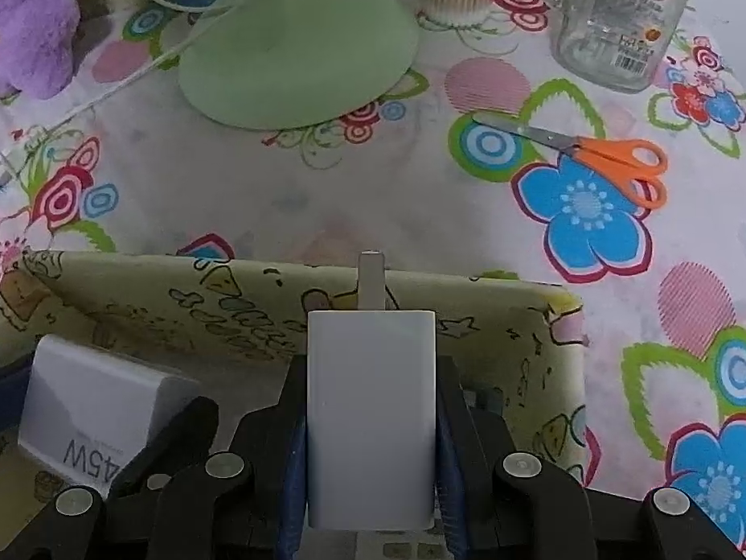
I'd like to know the width of the plain white adapter seen at column 372, row 361.
Answer:
2.5 centimetres
What is the depth value of the plain white adapter seen at column 372, row 361?
Answer:
9.7 centimetres
